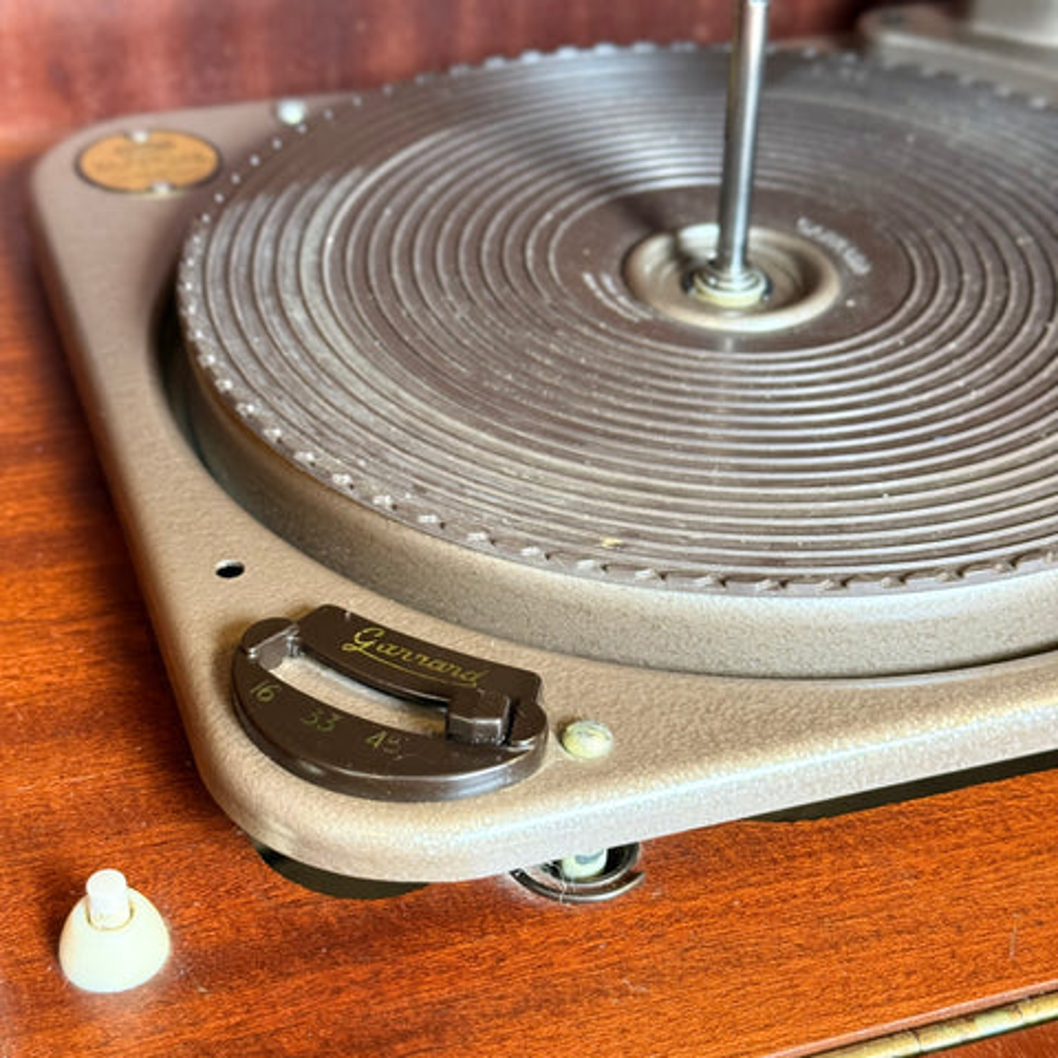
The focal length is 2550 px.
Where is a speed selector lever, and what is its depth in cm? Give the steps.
Pixel: (380, 748)
Edge pixels: (232, 673), (543, 746)
Size in the image = sqrt((543 - 232)^2 + (746 - 673)^2) = 319 px
True size ≈ 7.0 cm
Distance = focal length * true size / size in the image = 2550 * 7.0 / 319 = 56.0 cm
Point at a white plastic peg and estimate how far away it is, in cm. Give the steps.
Pixel: (113, 937)
Edge pixels: (109, 990), (117, 871)
Size in the image = sqrt((117 - 109)^2 + (990 - 871)^2) = 119 px
True size ≈ 2.5 cm
Distance = focal length * true size / size in the image = 2550 * 2.5 / 119 = 53.6 cm
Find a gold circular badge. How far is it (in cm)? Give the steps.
Pixel: (148, 162)
Edge pixels: (78, 164), (219, 159)
Size in the image = sqrt((219 - 78)^2 + (164 - 159)^2) = 141 px
True size ≈ 4.4 cm
Distance = focal length * true size / size in the image = 2550 * 4.4 / 141 = 79.6 cm
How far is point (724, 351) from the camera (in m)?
0.679
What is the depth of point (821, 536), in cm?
59.7
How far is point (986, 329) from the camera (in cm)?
68.4
